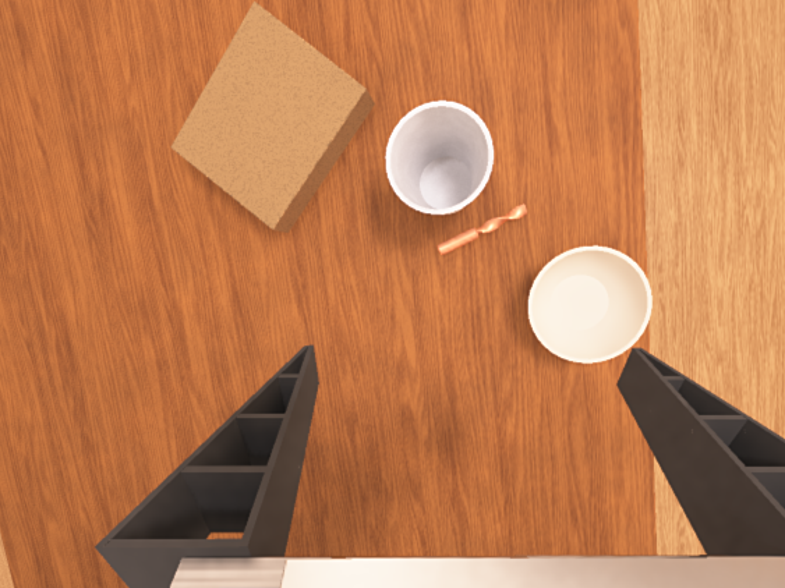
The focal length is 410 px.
[INFO] the bowl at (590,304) depth: 35 cm
[INFO] TCP to the cup along tool axis: 27 cm
[INFO] forward distance from the gripper tips along the gripper's pointing direction to the drill bit: 23 cm
